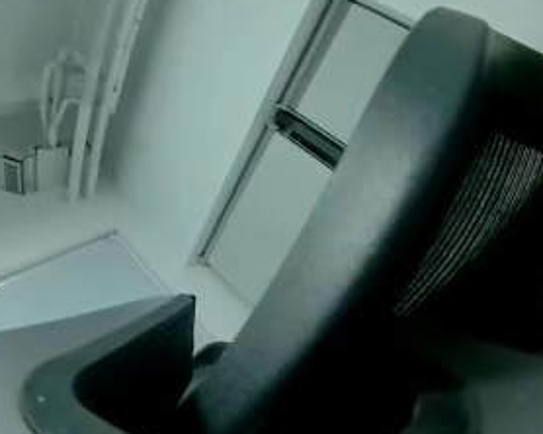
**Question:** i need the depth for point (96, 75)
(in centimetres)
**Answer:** roughly 153.5 cm

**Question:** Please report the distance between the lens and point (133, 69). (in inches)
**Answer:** roughly 74.5 in

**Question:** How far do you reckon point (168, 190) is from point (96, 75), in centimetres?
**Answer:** roughly 95.1 cm

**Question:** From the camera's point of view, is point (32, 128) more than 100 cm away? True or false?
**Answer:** true

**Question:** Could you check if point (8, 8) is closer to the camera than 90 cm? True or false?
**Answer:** false

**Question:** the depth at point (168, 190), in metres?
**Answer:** roughly 2.104 m

